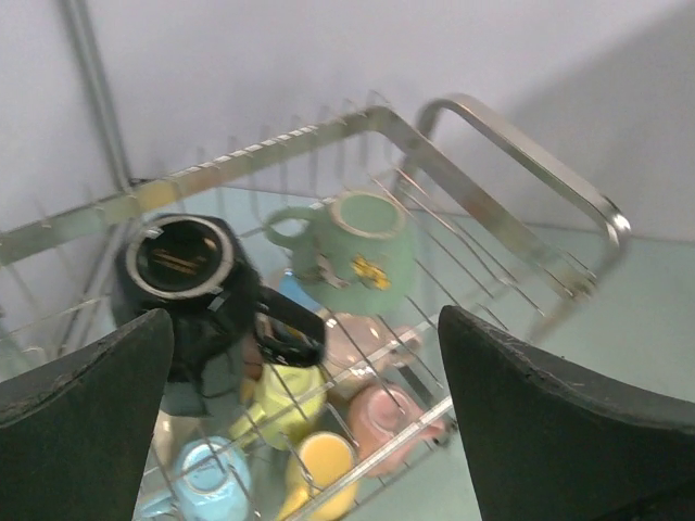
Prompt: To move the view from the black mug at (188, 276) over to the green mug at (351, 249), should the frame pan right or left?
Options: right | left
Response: right

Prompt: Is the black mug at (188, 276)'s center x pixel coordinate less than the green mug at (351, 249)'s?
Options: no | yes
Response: yes

